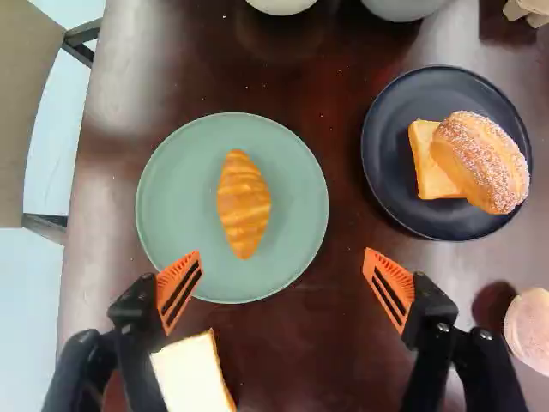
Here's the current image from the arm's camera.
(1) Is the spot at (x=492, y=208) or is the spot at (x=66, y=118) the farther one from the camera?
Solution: spot at (x=66, y=118)
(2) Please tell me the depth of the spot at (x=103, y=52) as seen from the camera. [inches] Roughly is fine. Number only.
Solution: 11
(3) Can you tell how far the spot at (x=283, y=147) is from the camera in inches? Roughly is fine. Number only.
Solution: 11
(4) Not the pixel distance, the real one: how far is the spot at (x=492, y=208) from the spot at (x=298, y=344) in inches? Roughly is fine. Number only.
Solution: 12
